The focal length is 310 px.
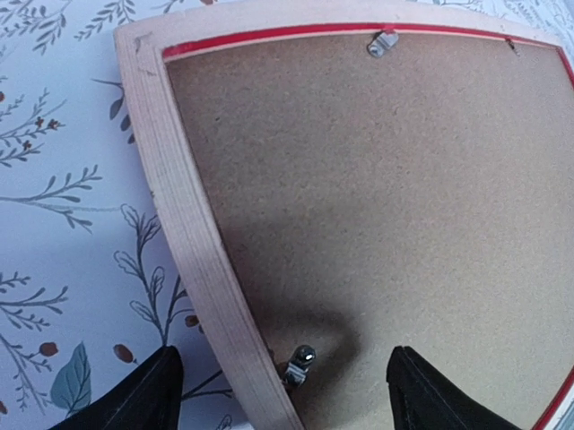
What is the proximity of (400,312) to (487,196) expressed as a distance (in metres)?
0.087

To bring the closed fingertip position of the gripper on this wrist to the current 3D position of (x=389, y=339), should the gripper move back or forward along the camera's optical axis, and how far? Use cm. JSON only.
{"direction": "forward", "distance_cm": 2.5}

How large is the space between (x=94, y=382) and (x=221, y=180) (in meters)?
0.090

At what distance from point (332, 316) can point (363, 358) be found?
25 mm

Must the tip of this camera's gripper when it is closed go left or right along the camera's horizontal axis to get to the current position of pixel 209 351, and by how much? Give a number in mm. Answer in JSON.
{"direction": "left", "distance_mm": 27}

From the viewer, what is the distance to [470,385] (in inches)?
5.22

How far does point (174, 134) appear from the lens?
0.087m

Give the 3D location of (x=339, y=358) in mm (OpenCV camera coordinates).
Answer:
(22, 59, 111)

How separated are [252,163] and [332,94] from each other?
0.158 feet

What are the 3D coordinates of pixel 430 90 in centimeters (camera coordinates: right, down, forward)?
(7.9, -6.5, 14.3)

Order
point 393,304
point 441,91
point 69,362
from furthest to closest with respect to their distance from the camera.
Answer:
point 441,91
point 393,304
point 69,362

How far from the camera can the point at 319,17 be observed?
0.112 meters

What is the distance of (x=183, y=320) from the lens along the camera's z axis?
99mm

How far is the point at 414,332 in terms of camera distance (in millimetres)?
123

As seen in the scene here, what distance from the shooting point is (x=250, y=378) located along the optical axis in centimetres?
8.5

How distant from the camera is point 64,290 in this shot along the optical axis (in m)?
0.087

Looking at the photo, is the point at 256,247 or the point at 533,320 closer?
the point at 256,247

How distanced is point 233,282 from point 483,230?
0.137m

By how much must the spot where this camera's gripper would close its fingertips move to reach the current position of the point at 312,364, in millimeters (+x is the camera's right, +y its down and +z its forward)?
(10, 7, 13)

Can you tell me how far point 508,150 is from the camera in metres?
0.161

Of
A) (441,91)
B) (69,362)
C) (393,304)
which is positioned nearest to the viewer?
(69,362)

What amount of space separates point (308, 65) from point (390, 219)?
0.248 ft

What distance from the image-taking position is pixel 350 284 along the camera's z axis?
116 millimetres

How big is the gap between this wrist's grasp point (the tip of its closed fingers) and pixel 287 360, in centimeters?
1.2

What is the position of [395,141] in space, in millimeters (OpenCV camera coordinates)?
(51, -31, 131)
